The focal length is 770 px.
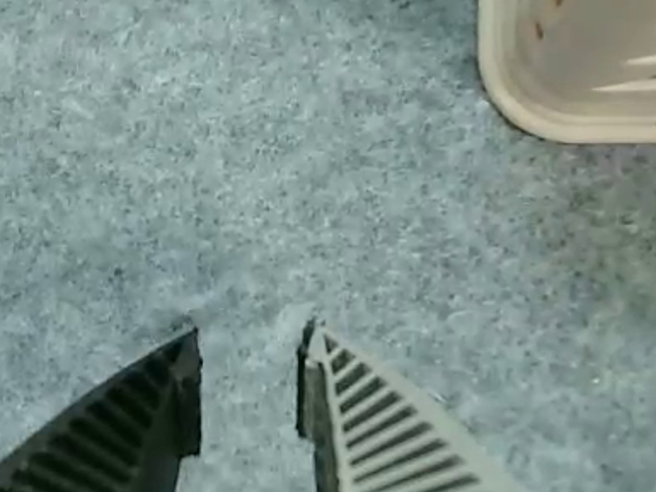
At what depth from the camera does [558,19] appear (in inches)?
4.39

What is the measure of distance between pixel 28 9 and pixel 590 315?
0.134 meters

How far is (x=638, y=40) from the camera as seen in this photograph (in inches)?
4.18

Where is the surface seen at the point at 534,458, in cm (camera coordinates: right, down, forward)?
(3.8, 4.0, 15.1)

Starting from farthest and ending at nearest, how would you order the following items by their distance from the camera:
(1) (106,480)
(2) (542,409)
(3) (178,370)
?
(2) (542,409)
(3) (178,370)
(1) (106,480)

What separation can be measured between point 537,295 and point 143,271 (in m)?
0.079

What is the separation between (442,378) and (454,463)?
0.195 ft

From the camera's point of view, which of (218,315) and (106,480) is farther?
(218,315)

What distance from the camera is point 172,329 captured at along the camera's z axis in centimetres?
15.8

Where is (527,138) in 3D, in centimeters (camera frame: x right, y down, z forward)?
(3.9, -2.1, 15.6)

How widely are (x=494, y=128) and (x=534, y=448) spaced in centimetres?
6.2

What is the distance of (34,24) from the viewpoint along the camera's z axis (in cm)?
16.5

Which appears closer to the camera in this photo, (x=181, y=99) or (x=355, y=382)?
(x=355, y=382)

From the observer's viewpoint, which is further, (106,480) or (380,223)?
(380,223)

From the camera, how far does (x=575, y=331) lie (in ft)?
0.500

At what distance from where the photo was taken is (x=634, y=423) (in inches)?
5.92

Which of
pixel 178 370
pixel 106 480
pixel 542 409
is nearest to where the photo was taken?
pixel 106 480

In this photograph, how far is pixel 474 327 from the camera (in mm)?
154

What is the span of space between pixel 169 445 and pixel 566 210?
0.292ft

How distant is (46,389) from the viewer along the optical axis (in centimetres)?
15.9

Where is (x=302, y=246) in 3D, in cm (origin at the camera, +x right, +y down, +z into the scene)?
(-0.5, 0.0, 15.7)

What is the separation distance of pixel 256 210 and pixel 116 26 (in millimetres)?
51

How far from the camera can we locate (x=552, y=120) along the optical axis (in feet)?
0.498
